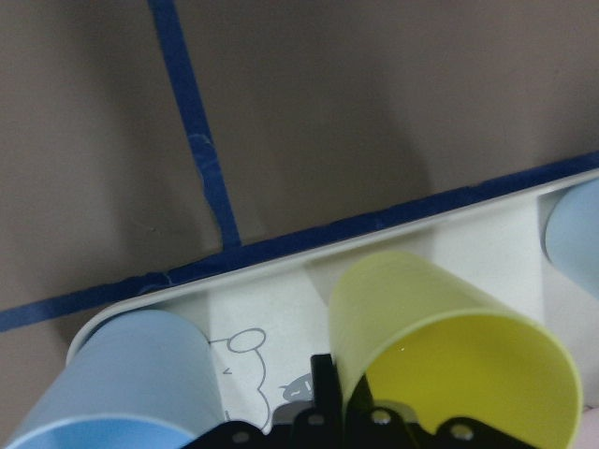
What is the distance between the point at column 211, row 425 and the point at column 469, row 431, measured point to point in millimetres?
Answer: Around 78 mm.
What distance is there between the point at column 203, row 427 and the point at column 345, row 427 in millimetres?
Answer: Around 47 mm.
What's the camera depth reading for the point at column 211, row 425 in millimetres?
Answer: Around 137 mm.
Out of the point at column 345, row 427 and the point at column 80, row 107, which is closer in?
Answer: The point at column 345, row 427.
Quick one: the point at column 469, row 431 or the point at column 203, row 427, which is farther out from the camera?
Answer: The point at column 203, row 427.
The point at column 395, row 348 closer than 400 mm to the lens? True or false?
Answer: True.
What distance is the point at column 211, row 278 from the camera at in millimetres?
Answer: Around 195 mm.
